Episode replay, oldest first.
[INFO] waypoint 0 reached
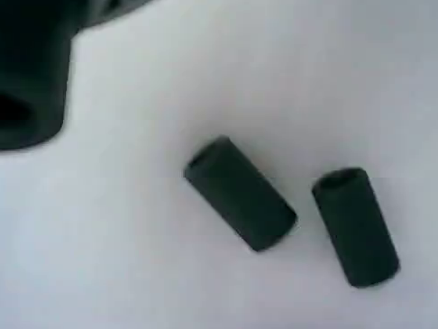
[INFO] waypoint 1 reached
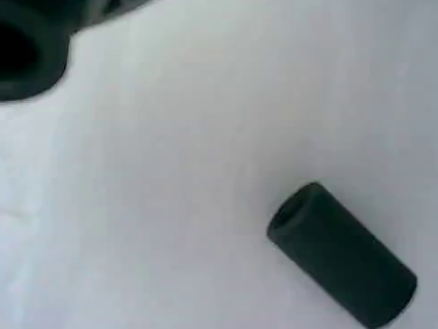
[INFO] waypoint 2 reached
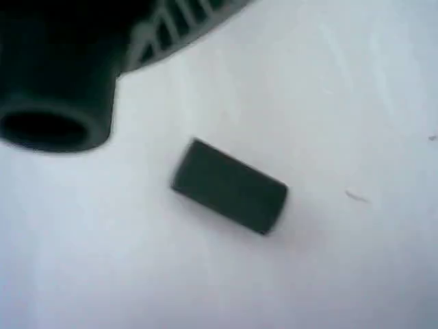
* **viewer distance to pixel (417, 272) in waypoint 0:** 28.1 cm
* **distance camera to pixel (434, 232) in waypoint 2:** 23.9 cm
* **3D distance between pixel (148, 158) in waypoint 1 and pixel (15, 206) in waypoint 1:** 7.8 cm
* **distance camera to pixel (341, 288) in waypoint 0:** 27.4 cm
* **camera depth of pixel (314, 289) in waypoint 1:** 23.4 cm
